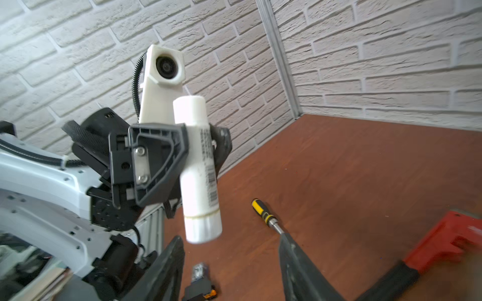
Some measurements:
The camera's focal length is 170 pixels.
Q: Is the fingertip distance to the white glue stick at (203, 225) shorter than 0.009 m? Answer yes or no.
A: no
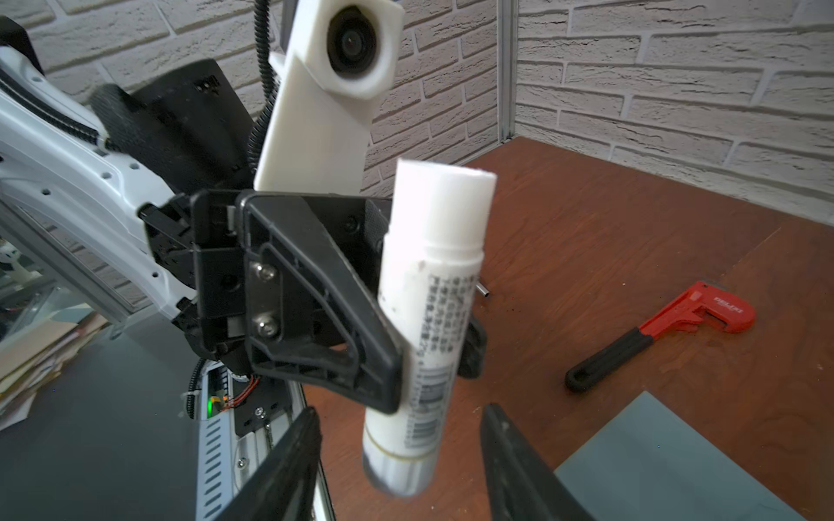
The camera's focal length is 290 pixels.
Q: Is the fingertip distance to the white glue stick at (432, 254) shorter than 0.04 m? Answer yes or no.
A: no
